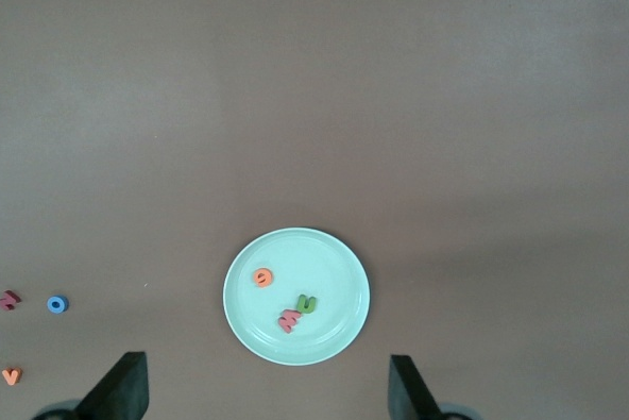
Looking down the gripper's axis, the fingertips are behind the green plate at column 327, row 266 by 15.7 inches.
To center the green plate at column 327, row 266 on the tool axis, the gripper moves 2.1 inches to the right and 2.3 inches down.
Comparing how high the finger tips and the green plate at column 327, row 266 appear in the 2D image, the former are lower.
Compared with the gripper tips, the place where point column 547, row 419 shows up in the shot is lower.
